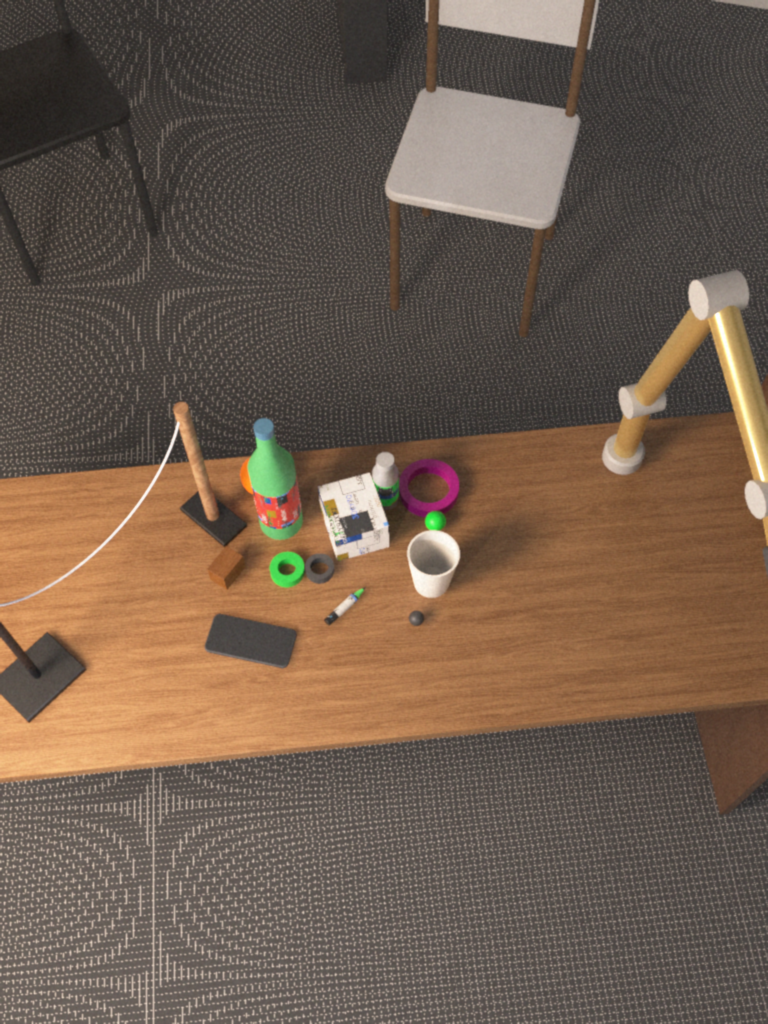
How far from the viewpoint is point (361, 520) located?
1841mm

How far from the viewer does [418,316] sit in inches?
123.92

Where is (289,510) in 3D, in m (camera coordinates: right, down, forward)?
(-0.159, -0.003, 1.837)

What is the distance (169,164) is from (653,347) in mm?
1618

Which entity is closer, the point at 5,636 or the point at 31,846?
the point at 5,636

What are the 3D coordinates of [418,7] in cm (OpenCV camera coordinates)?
(12.1, -176.5, 381.6)

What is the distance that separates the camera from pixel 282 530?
1884 mm

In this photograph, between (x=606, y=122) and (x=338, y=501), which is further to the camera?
(x=606, y=122)

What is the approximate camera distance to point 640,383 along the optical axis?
176.3 cm

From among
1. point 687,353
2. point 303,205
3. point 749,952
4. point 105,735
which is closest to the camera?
point 687,353

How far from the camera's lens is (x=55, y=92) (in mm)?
2948

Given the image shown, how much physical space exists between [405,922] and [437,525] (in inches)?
38.22

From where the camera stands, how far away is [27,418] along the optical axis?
9.798 feet

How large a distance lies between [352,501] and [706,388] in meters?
1.528

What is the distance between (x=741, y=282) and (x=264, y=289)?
196.6 centimetres

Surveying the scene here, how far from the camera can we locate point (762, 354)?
10.075 feet

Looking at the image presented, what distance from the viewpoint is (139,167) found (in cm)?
307.3
